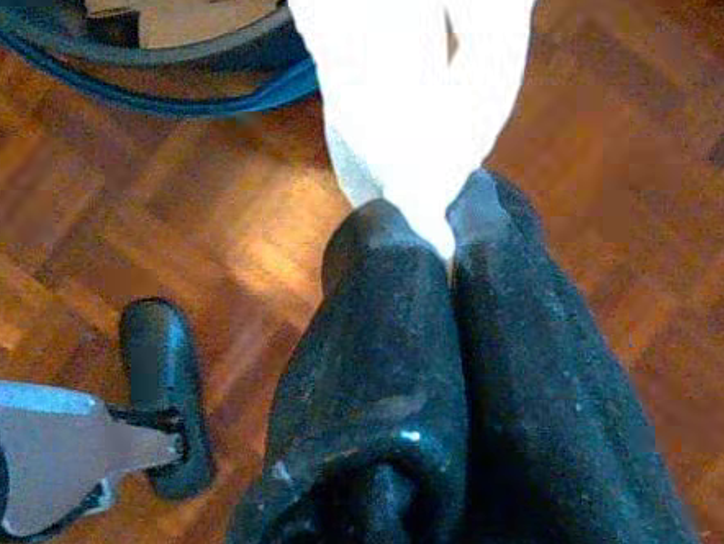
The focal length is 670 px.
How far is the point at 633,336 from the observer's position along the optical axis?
2.075ft

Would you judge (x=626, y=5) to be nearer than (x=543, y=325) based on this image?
No

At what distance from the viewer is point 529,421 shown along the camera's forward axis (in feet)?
0.179

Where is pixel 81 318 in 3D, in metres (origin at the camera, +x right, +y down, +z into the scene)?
(-0.283, 0.047, 0.694)

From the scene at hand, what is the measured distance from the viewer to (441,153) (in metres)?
0.083

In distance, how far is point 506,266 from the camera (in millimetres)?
67

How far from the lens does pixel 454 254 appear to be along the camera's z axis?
7.2 cm

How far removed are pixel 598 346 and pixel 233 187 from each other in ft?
2.050

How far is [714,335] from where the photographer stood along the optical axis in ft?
2.048

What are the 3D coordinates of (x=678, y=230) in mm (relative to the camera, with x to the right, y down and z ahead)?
(309, -41, 623)

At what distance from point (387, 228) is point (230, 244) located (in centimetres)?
61.1

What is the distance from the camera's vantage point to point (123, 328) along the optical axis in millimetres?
662

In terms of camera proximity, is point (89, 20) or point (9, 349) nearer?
point (89, 20)

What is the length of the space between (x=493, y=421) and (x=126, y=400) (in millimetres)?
690

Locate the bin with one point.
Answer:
(94, 48)

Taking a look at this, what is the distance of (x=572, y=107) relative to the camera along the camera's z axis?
2.055 feet

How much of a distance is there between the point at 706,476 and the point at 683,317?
162 millimetres

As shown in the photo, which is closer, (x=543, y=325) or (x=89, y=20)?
(x=543, y=325)
